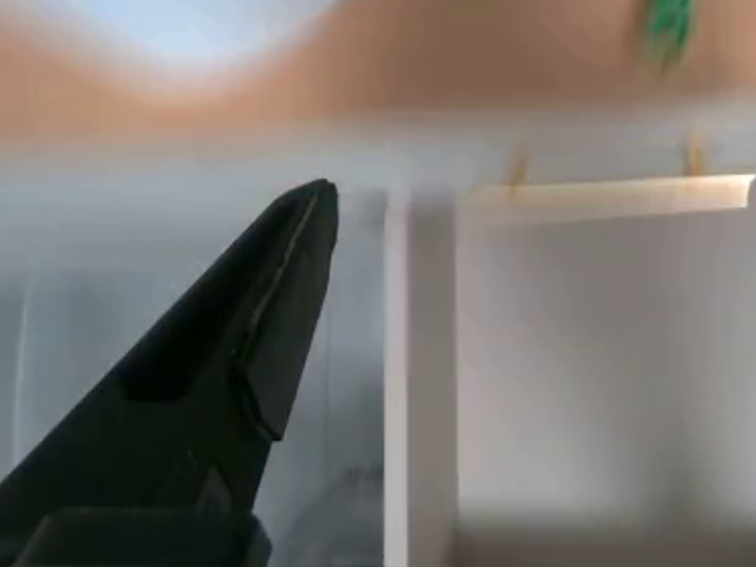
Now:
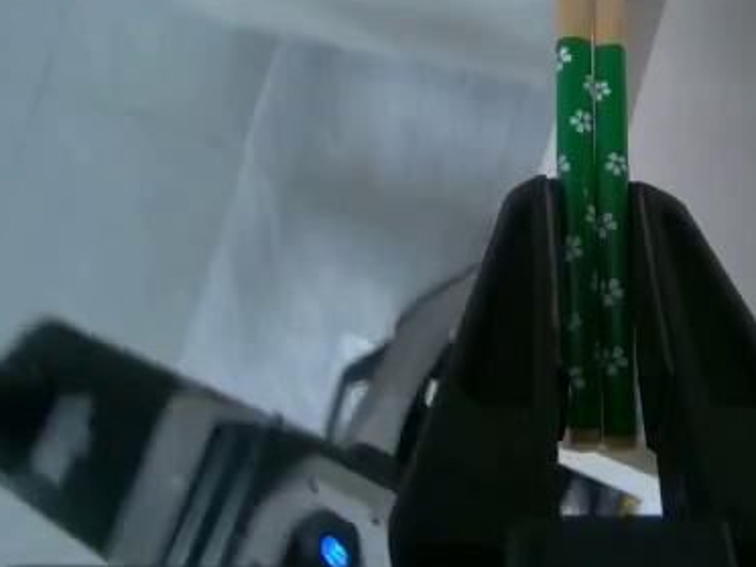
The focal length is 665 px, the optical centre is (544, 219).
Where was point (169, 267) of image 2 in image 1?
out of view
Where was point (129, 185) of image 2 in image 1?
out of view
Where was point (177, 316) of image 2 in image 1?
out of view
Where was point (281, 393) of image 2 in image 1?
out of view
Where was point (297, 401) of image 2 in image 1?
out of view
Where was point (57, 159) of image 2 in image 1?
out of view
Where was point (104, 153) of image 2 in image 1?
out of view
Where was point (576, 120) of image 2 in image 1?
moved
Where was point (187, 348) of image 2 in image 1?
out of view
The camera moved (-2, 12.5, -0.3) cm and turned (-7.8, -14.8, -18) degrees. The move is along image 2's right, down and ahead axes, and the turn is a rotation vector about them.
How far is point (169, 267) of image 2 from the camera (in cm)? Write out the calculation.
In image 1: out of view, so can't triangulate
Depth ≈ 125.1 cm
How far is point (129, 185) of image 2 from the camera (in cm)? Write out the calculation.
In image 1: out of view, so can't triangulate
Depth ≈ 113.2 cm
